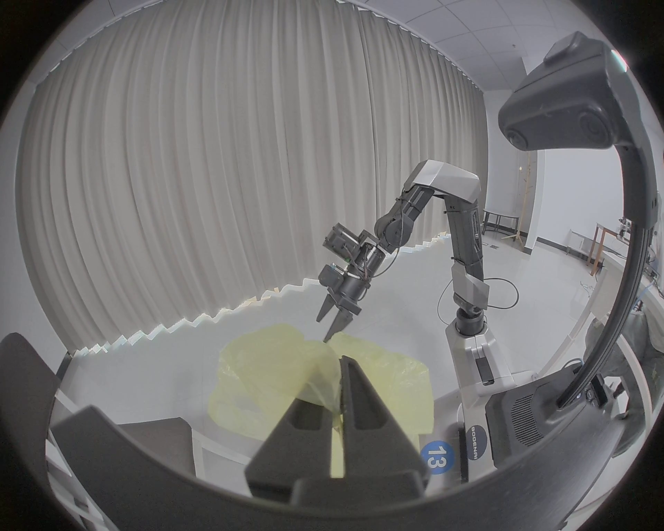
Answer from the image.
distance from camera to point column 246, row 242 (millimetres) = 1225
camera depth of point column 263, row 128 (millimetres) = 983
greater camera distance (point column 438, row 139, point column 214, row 227) = point column 438, row 139
est. distance point column 197, row 193 to point column 226, row 183 (millimetres) = 197
point column 197, row 193 depth (millimetres) = 924
